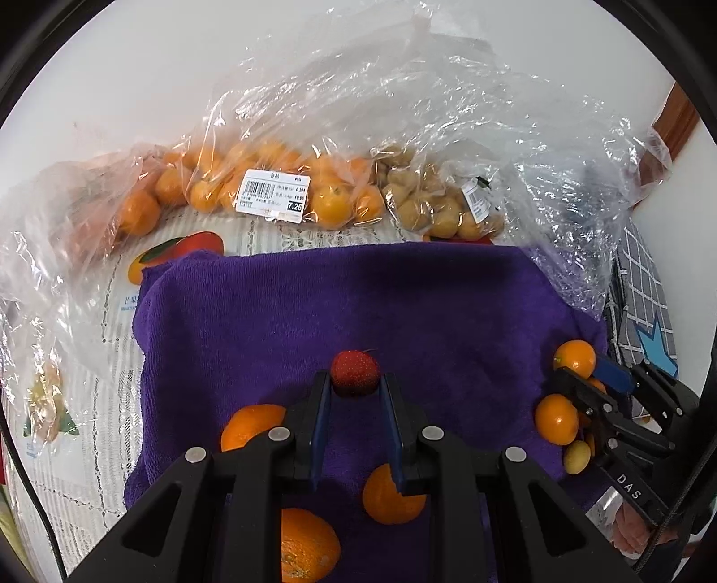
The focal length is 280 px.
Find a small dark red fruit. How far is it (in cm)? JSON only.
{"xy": [354, 369], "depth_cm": 11.4}
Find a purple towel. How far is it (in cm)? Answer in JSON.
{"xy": [469, 324], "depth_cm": 18.4}
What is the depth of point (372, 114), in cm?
19.3
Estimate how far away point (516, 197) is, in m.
0.19
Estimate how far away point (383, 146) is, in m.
0.21
